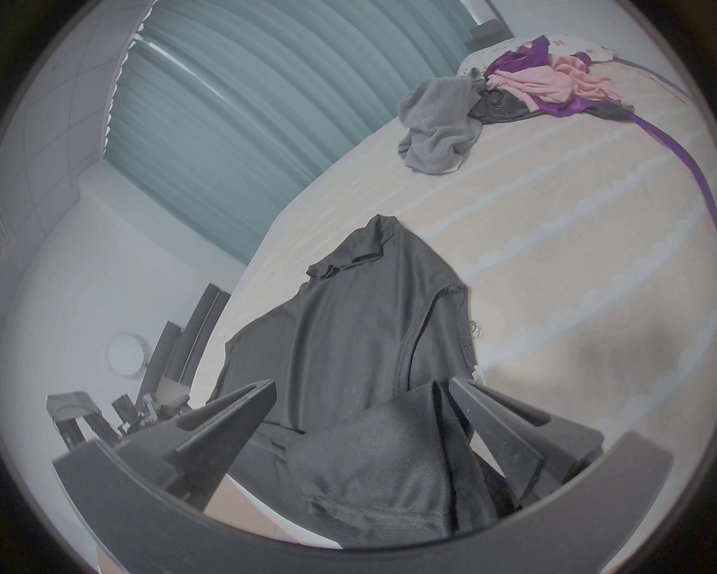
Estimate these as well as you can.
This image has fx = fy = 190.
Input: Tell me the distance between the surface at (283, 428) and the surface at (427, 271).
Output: 9.6 inches
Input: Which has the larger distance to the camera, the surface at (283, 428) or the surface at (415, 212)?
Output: the surface at (415, 212)
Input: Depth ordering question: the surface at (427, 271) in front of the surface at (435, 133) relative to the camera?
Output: yep
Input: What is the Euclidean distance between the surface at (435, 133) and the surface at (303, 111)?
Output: 55.3 inches
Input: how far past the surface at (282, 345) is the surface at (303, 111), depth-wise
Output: 29.6 inches
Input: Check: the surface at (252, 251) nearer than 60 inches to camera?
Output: nope
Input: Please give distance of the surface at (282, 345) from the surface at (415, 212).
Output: 11.4 inches
